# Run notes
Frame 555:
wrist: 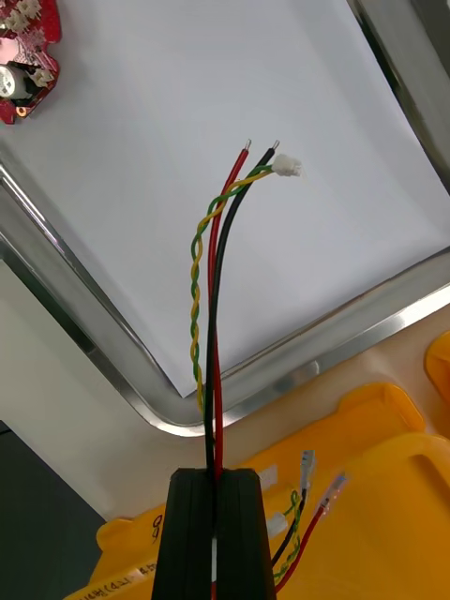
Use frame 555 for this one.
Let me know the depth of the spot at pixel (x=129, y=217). Maybe 23.3 cm.
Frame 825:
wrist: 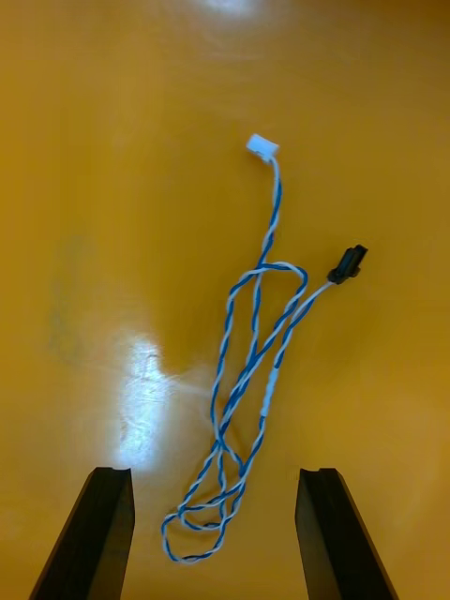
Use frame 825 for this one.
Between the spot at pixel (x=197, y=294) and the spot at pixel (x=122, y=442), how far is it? That's roughly 6.9 cm.
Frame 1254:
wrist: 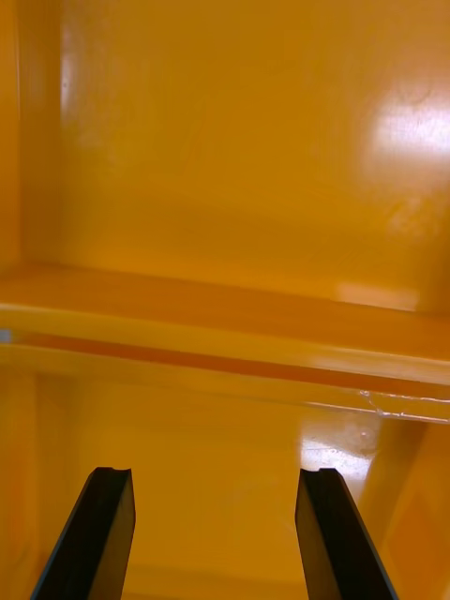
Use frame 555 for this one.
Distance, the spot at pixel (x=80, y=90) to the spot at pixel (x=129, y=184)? Estimated: 5.8 cm.
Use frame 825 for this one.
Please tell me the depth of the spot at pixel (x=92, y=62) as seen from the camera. It's roughly 10.5 cm from the lens.
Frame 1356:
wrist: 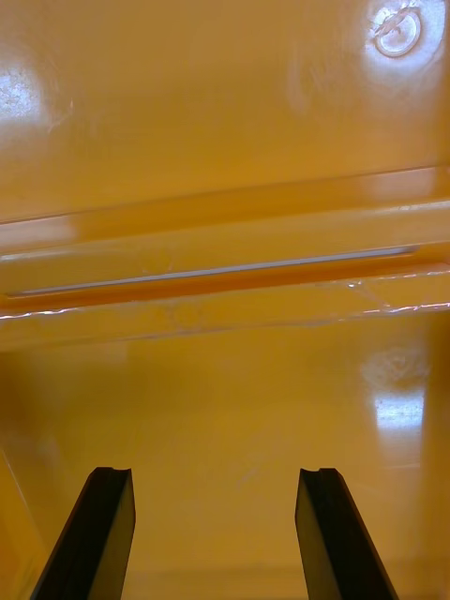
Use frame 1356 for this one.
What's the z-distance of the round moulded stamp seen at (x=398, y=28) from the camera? Its depth is about 15.3 cm.
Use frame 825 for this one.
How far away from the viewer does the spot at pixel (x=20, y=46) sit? Depth: 10.4 cm.
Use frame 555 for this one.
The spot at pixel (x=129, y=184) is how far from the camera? I'd estimate 22.6 cm.
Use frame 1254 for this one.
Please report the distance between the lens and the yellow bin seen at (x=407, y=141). Depth: 22.1 cm.
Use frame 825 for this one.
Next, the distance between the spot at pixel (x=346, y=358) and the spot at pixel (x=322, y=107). Looks like 8.1 cm.
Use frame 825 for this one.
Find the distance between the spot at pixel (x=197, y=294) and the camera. About 12.5 cm.
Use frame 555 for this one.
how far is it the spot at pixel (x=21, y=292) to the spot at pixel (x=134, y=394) approx 10.9 cm
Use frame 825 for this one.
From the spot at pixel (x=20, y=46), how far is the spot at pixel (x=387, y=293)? Roughly 13.3 cm in a straight line.
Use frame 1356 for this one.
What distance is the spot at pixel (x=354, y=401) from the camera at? I'd say 22.0 cm.
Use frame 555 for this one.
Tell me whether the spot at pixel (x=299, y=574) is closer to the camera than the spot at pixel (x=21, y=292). no
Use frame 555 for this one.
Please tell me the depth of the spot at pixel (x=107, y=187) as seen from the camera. Somewhere near 22.8 cm.
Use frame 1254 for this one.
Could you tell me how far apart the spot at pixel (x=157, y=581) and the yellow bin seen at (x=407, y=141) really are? I get 41.3 cm.
